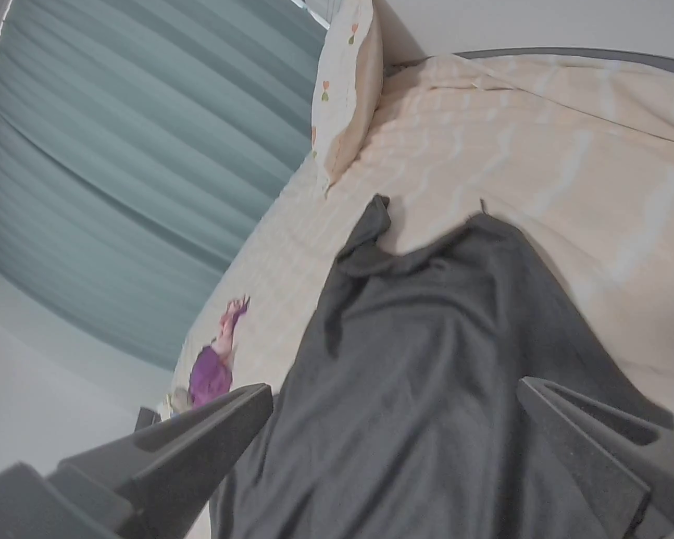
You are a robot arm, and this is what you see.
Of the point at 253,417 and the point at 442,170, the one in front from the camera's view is the point at 253,417.
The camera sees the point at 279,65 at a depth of 119 cm.
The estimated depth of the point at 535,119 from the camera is 19 cm.
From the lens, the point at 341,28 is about 41 cm away.
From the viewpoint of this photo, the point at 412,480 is 14 cm away.
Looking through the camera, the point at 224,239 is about 177 cm away.
